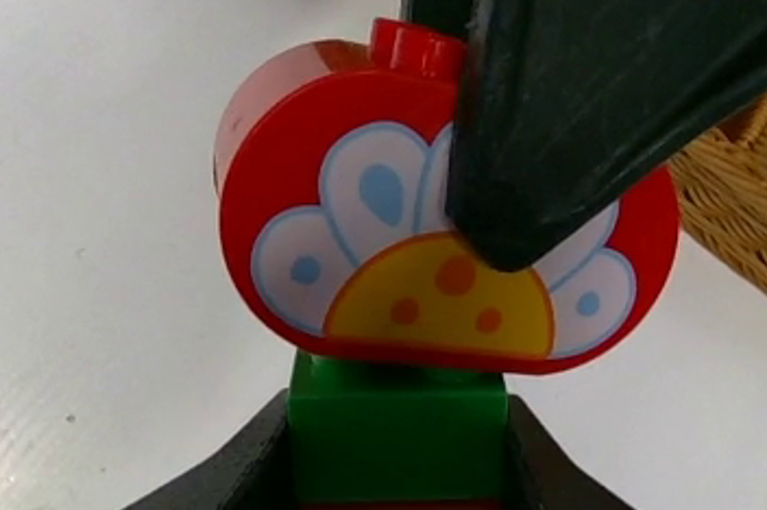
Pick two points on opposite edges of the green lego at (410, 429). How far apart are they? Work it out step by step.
Actual size ≈ 3.1 cm
Edges: (290, 429), (504, 429)
Size in pixels = 504 - 290 = 214 px
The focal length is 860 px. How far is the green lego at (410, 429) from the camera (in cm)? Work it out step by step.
Distance = focal length * actual size / size in pixels = 860 * 3.1 / 214 = 12.5 cm
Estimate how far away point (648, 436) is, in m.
0.40
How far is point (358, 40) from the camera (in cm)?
38.1
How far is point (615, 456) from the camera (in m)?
0.39
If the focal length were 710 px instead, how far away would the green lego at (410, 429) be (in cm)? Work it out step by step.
Distance = focal length * actual size / size in pixels = 710 * 3.1 / 214 = 10.3 cm
